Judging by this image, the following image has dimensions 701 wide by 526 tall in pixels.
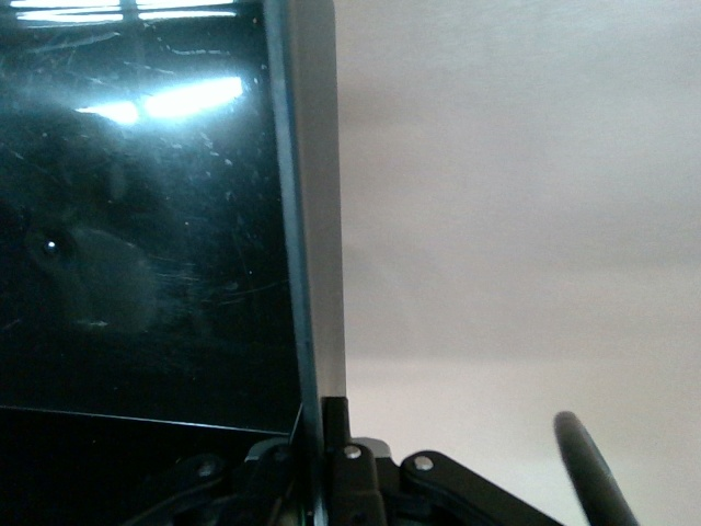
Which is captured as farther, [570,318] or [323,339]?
[570,318]

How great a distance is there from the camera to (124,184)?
202mm

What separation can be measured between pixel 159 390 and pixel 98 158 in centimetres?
13.3

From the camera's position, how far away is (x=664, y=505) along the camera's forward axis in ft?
1.320

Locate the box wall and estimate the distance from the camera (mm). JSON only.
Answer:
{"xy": [307, 220], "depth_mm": 107}

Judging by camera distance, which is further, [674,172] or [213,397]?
[674,172]

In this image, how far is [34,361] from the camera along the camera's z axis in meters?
0.248

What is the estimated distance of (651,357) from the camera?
332 millimetres

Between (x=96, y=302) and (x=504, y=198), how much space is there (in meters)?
0.257

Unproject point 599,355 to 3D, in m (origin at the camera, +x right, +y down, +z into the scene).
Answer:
(0.196, 0.072, 0.335)

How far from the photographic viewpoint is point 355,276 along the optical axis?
32.0 centimetres

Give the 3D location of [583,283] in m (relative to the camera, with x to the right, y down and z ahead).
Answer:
(0.168, 0.014, 0.308)

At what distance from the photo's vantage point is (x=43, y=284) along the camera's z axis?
0.230 m

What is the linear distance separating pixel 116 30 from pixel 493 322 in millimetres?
296

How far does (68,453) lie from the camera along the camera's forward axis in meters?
0.230

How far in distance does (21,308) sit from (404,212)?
0.239m

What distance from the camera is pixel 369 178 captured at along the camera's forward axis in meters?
0.286

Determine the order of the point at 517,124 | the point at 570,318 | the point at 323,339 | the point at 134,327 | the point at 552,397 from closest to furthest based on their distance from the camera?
the point at 323,339, the point at 134,327, the point at 517,124, the point at 570,318, the point at 552,397
